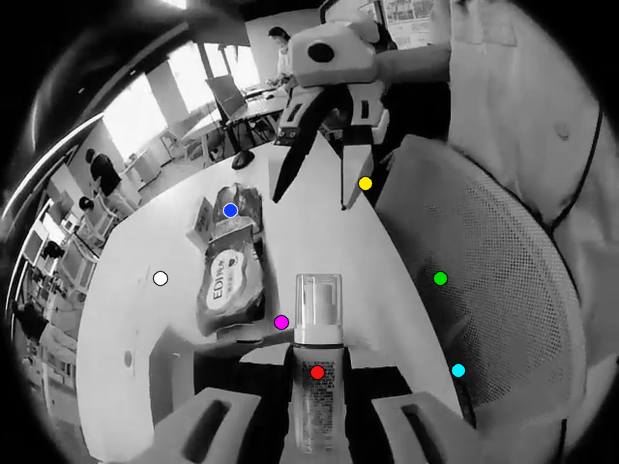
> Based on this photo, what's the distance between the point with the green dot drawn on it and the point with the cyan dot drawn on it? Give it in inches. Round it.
Roughly 6 inches.
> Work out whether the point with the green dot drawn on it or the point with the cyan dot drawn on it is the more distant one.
The point with the green dot drawn on it.
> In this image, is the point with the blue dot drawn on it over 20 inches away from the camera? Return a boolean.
False
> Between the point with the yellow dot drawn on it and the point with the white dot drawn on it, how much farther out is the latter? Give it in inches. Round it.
Roughly 9 inches.
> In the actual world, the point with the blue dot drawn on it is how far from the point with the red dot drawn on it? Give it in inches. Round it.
Roughly 14 inches.
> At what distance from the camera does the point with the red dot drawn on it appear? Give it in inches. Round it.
Roughly 4 inches.
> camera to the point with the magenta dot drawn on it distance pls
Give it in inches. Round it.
Roughly 11 inches.
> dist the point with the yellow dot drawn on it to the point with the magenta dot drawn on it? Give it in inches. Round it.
Roughly 9 inches.
